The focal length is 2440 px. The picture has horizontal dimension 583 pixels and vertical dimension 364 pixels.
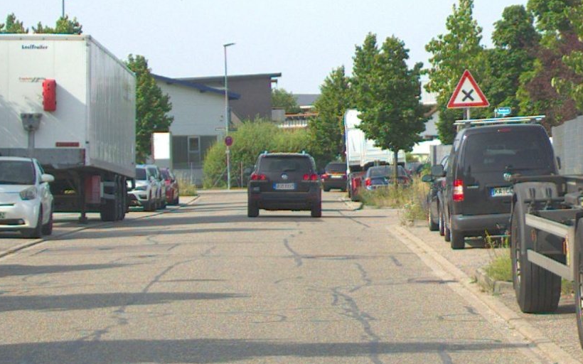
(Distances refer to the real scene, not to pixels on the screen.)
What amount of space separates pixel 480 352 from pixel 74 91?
3490cm

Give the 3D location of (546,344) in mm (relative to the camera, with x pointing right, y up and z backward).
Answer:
(2096, -1329, -19991)

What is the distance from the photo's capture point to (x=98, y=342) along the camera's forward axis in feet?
66.7

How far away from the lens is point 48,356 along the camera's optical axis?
62.9 ft

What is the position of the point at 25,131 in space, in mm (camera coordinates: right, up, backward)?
(-5853, 1109, -53779)

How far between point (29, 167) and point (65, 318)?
2240cm

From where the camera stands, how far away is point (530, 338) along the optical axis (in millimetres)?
20546

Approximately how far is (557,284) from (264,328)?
113 inches

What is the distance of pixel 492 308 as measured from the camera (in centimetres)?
2399

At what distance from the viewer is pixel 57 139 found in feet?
176

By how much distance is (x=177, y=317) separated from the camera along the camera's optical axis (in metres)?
22.9

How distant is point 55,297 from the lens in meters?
26.7

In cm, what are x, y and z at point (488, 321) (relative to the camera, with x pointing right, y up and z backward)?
(183, -128, -2249)

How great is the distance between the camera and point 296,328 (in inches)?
857

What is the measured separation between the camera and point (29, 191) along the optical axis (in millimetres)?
44528

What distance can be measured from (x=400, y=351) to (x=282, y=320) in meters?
3.43
